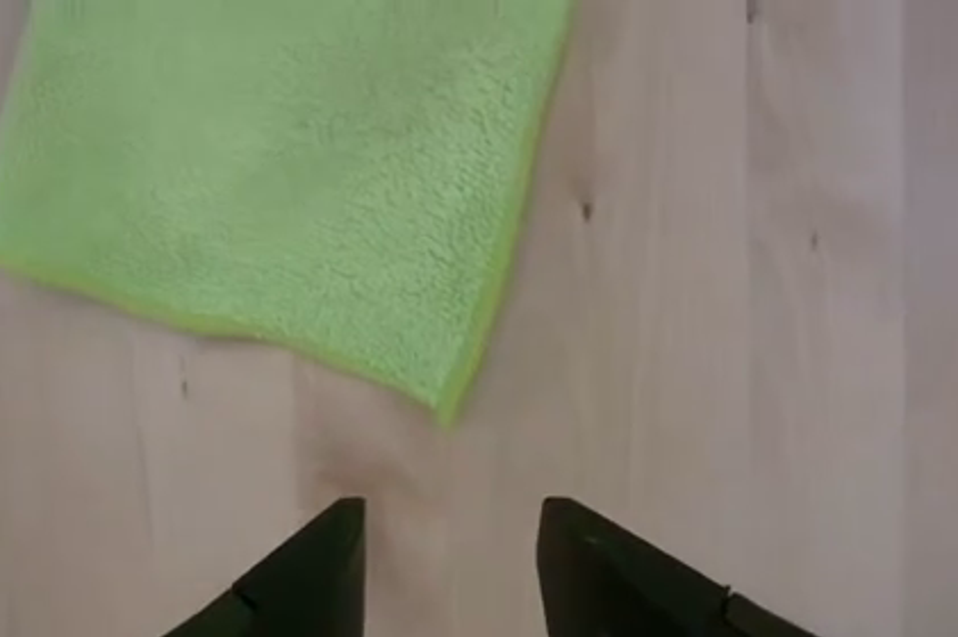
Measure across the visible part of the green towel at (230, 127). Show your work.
Actual size ≈ 16.0 cm
Edge pixels: (19, 64), (522, 215)
Size in the image = √((522 - 19)² + (215 - 64)²) = 525 px
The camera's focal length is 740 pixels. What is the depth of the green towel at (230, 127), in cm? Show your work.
Distance = focal length · actual size / size in the image = 740 · 16.0 / 525 = 22.6 cm
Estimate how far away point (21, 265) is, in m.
0.23
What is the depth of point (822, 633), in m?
0.23
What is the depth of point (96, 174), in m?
0.22
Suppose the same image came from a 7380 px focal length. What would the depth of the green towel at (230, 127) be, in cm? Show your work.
Distance = focal length · actual size / size in the image = 7380 · 16.0 / 525 = 224.9 cm
